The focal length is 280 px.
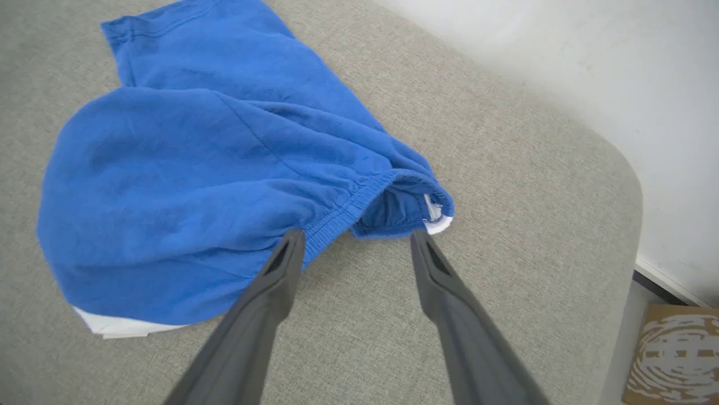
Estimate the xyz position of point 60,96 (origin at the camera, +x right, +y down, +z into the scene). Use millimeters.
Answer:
(-267, -94, 231)

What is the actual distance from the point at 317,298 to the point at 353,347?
0.047m

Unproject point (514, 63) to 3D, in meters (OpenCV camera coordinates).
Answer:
(0.200, -0.176, 0.346)

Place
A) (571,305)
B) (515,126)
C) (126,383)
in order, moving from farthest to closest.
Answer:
(515,126), (571,305), (126,383)

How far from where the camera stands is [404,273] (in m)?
0.236

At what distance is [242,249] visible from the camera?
6.96 inches

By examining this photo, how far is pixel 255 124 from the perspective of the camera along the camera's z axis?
0.621ft

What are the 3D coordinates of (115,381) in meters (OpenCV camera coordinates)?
(-0.178, 0.132, 0.192)

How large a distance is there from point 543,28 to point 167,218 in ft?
1.317

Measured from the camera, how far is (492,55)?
35.0 centimetres

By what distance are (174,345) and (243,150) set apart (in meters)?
0.154

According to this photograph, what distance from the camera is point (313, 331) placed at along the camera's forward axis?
0.705 feet

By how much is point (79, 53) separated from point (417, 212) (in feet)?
1.139

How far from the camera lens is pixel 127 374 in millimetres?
193

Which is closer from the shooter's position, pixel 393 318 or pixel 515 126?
pixel 393 318

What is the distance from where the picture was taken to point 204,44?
0.791ft

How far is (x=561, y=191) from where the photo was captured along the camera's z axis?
283 millimetres

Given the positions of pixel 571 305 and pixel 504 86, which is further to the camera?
pixel 504 86

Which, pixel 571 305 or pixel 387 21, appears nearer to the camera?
pixel 571 305

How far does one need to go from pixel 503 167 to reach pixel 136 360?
35.9cm

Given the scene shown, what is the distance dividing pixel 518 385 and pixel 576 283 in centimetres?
27.7

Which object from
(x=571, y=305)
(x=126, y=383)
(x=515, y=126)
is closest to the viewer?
(x=126, y=383)

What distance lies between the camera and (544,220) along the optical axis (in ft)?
0.892
